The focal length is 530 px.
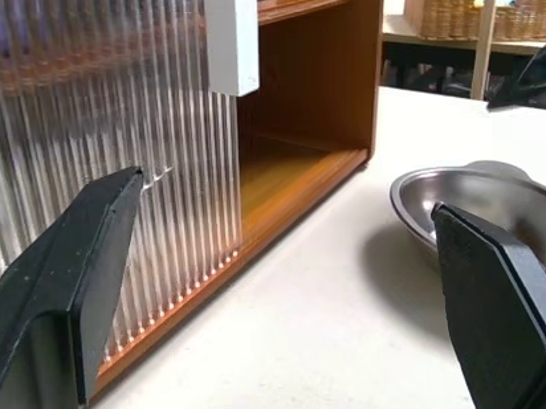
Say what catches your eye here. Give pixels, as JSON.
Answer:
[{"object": "wicker basket", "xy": [484, 1]}]

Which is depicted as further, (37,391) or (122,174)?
(122,174)

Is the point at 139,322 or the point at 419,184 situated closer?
the point at 139,322

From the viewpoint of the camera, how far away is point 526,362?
77 millimetres

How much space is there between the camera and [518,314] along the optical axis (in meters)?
0.079

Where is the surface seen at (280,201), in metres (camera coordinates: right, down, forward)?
(0.005, -0.003, 0.384)

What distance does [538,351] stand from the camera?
7.4 centimetres

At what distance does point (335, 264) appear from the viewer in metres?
0.361

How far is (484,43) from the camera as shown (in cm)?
81.0

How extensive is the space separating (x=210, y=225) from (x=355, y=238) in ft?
0.434

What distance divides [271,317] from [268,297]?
18 mm

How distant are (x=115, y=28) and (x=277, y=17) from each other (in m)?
0.130

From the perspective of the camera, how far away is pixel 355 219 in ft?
1.353

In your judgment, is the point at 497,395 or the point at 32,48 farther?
the point at 32,48

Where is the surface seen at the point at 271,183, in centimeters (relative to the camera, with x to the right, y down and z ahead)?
(-0.2, -1.7, 41.3)

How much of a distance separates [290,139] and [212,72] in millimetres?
240

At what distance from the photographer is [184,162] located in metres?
0.267

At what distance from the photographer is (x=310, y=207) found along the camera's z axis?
0.404 m
